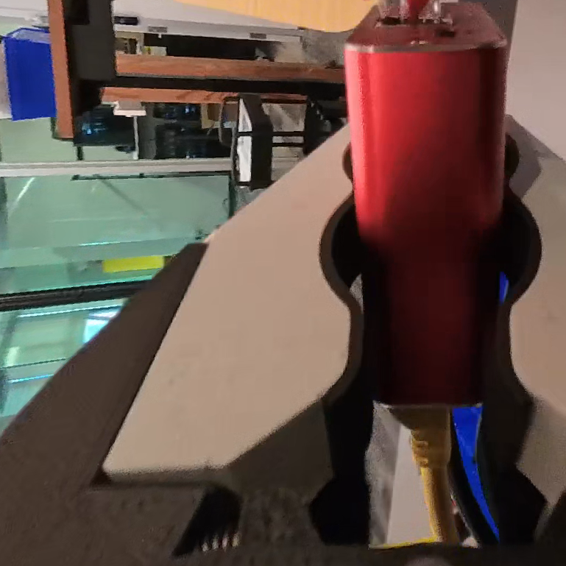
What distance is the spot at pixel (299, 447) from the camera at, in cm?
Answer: roughly 7.3 centimetres
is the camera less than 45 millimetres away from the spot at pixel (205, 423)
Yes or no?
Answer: no
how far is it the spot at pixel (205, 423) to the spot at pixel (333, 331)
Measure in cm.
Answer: roughly 1.8 centimetres
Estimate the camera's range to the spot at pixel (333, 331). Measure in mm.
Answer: roughly 81 millimetres
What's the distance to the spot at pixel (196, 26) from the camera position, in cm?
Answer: roughly 388.1 centimetres
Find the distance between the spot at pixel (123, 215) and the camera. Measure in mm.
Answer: roughly 5247 millimetres
